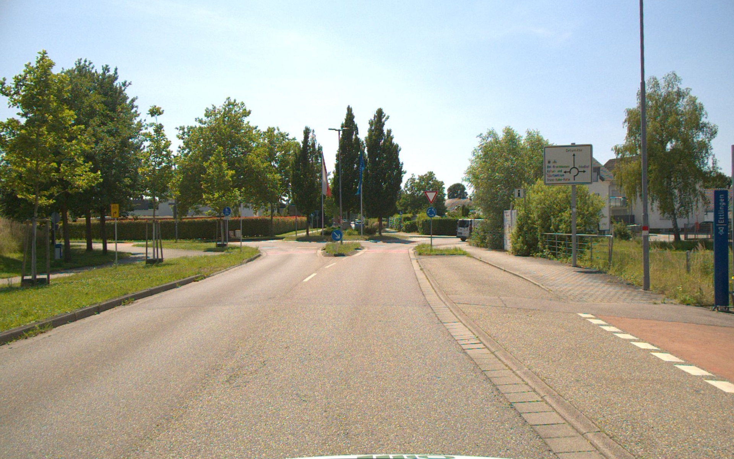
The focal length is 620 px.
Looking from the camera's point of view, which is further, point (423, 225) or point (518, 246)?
point (423, 225)

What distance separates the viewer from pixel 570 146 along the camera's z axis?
19.8 m

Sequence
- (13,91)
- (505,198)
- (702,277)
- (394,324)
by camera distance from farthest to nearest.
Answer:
(505,198) → (13,91) → (702,277) → (394,324)

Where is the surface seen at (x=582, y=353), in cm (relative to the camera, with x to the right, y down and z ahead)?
(260, 151, 765)

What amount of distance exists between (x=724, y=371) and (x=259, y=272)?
55.5 ft

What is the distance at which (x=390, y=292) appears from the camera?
14.5 metres

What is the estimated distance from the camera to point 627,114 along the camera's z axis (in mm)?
54434

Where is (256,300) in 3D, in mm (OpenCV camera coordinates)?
(-2430, 1480, 12913)

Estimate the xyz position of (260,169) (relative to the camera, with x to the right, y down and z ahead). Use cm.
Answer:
(-1188, -562, 6502)

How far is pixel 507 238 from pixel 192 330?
83.3 feet

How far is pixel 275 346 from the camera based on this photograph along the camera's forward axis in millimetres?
7998

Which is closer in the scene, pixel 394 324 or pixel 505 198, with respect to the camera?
pixel 394 324

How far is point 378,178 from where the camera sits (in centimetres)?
5689

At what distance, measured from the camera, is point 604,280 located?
640 inches

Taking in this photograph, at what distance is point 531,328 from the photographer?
9484 millimetres

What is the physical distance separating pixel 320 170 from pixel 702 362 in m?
52.7

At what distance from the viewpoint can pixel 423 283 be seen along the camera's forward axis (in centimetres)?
1706

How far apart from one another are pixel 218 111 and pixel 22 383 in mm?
65081

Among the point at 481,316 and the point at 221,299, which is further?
the point at 221,299

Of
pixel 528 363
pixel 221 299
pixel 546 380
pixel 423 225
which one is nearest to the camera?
pixel 546 380

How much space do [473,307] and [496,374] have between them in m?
5.26

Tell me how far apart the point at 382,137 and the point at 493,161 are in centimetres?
2212

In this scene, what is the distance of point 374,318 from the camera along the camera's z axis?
1029cm
